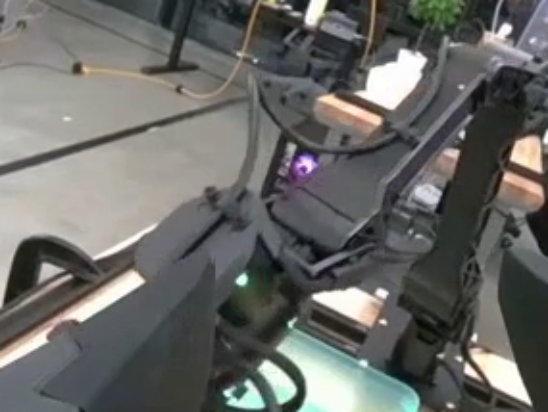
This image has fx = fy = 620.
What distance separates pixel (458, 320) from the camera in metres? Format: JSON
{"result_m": 0.70}
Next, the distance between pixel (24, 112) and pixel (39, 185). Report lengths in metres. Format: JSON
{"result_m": 0.90}
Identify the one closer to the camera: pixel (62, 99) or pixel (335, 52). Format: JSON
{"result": "pixel (62, 99)"}
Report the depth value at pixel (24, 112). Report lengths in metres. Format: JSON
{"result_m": 3.58}
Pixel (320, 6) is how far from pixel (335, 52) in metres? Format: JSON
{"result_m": 0.36}
